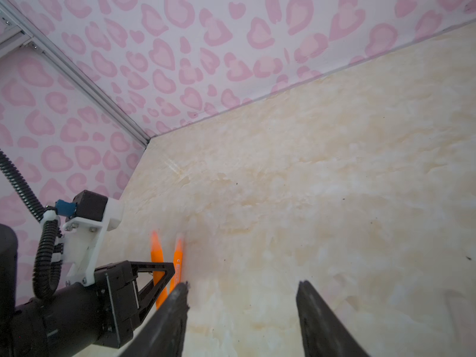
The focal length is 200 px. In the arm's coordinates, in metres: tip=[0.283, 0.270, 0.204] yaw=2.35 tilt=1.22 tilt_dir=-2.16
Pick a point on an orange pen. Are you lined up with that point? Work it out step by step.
Orange pen: pixel (156, 259)
Where the gripper would land if lowered straight down: (322, 330)
Error right in the image ≈ -0.184 m
Error up in the image ≈ 0.077 m
Image right, in the arm's axes = (cos(yaw), sin(yaw)) = (cos(2.35), sin(2.35)) = (-0.703, 0.711)
Image up, in the arm's axes = (-sin(yaw), cos(yaw)) = (-0.711, -0.703)
Move = error right × image right + error up × image up = -0.184 × (-0.703, 0.711) + 0.077 × (-0.711, -0.703) = (0.075, -0.185) m
New position = tip + move = (0.283, 0.270) + (0.075, -0.185) = (0.358, 0.085) m
Length of the move = √(0.075² + (-0.185)²) = 0.200 m
Lined up (within 0.02 m)? 0.200 ≥ 0.02, so no
